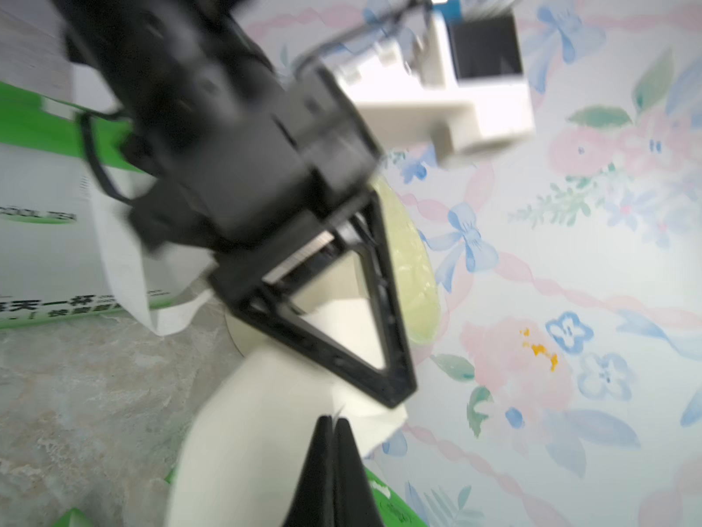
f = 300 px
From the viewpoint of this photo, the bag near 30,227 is 21.0 centimeters away.
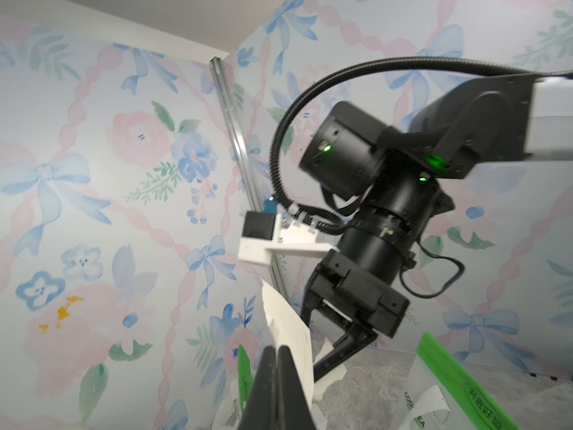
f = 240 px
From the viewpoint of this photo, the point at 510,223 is 51.8 centimeters away.
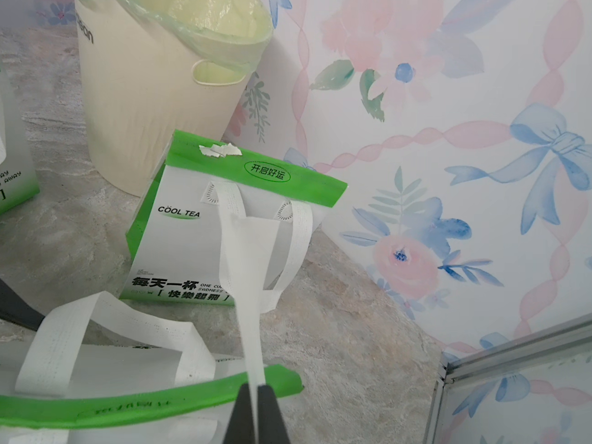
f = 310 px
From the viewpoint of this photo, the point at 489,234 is 58.0 centimeters away.
